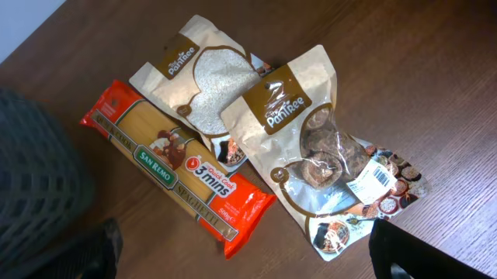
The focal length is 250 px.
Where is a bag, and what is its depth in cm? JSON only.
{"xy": [206, 72], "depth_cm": 36.8}
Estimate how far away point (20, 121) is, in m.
0.351
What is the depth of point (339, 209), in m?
0.313
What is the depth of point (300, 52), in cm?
37.1
